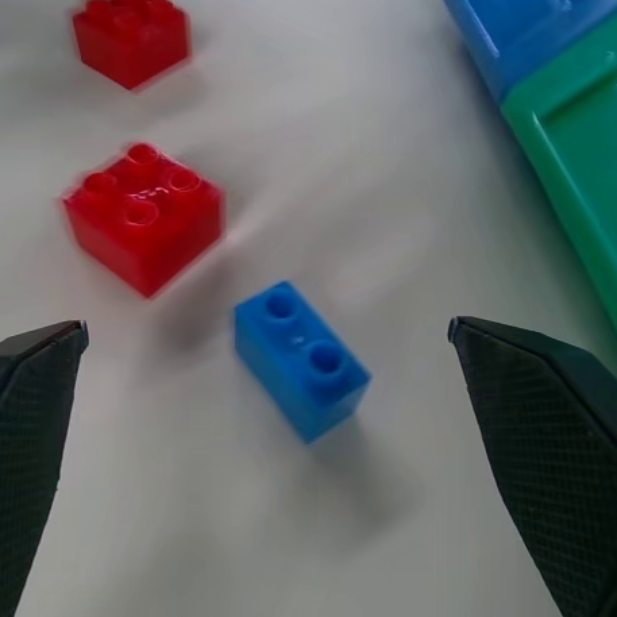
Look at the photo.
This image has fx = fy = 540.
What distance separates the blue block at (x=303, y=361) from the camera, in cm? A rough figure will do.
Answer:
12 cm.
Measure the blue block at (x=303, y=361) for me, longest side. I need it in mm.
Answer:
36 mm.
